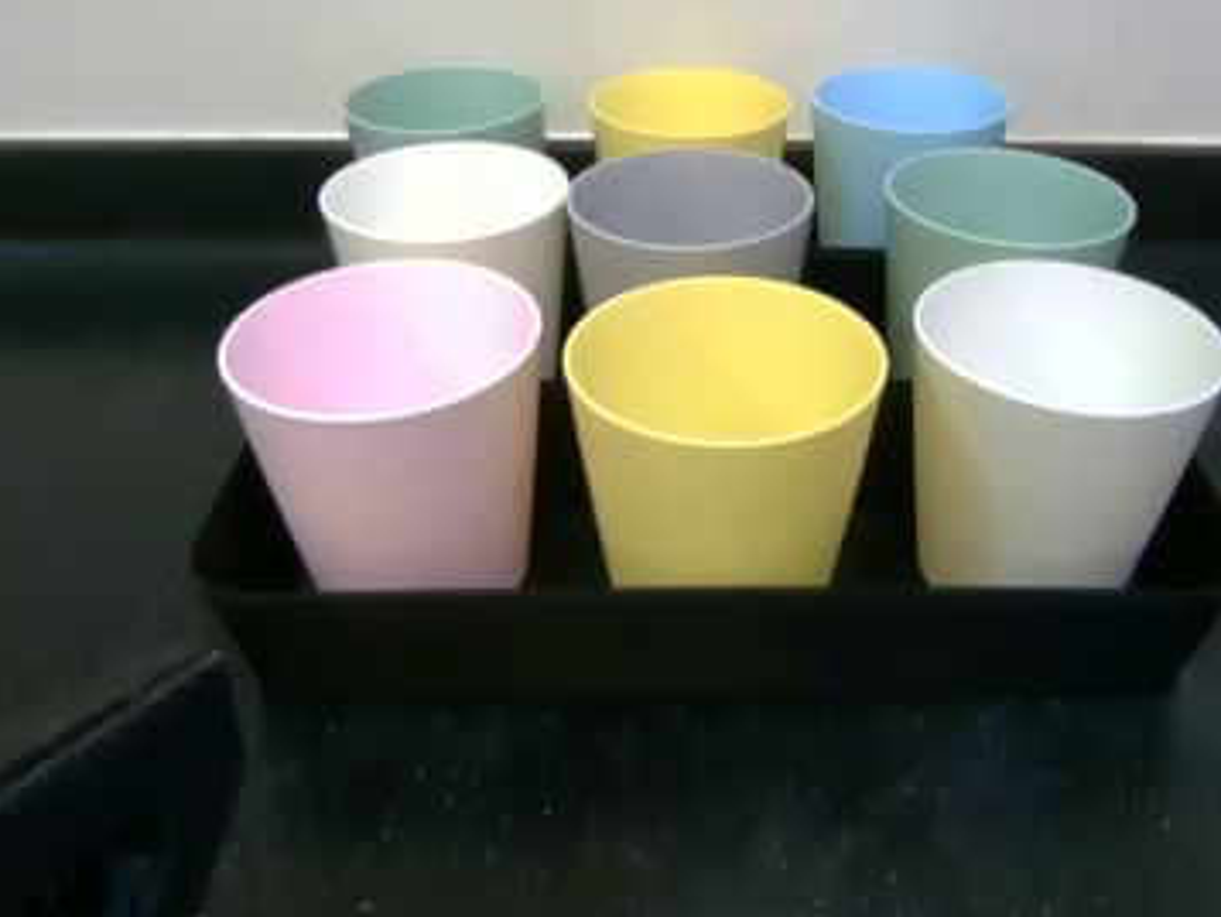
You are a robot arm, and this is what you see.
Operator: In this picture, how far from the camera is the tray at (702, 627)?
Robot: 267 mm
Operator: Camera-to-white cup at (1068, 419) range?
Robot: 243 mm
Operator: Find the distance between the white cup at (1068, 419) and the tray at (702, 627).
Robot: 98 mm
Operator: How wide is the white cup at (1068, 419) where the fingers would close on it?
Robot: 66 mm
